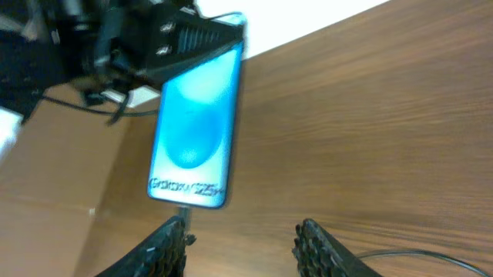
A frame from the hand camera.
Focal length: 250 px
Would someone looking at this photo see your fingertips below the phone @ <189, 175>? yep
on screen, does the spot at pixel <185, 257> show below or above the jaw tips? below
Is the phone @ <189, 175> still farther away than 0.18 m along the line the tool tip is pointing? nope
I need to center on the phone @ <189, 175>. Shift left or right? left
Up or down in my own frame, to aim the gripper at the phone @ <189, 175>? down
